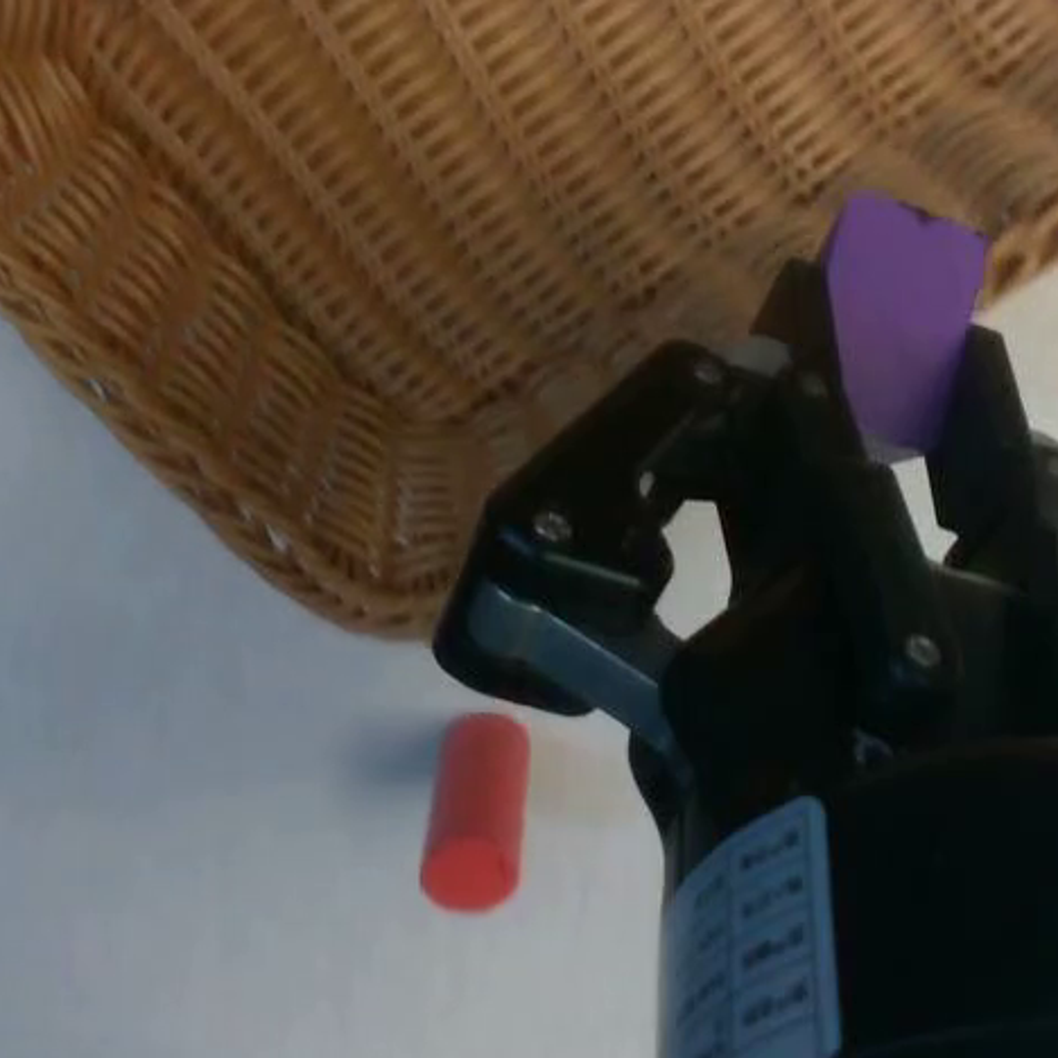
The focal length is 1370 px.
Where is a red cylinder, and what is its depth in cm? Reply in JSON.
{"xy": [478, 812], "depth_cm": 40.4}
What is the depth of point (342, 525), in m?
0.34
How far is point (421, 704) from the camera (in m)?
0.44
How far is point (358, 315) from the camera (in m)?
0.36
